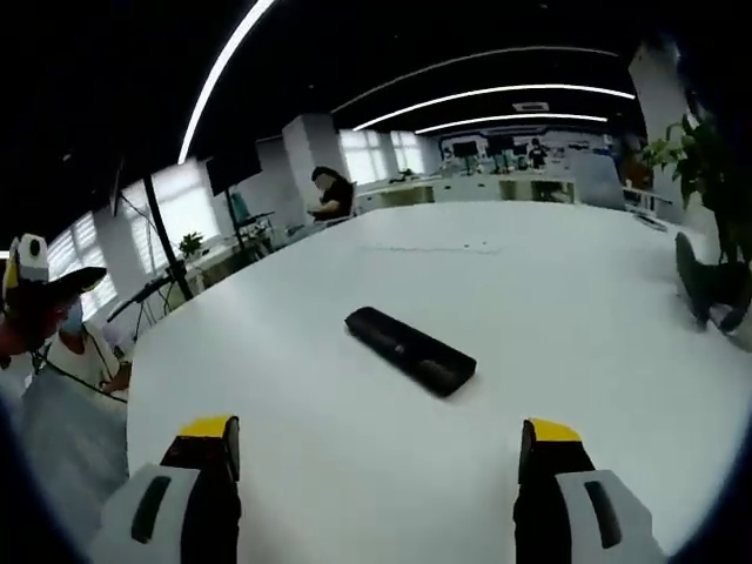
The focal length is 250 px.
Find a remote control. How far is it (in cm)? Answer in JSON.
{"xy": [410, 349], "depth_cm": 21.1}
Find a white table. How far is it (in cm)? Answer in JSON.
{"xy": [294, 447], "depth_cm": 16.1}
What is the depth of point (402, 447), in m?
0.148
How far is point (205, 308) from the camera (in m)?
0.496
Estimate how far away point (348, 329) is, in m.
0.293
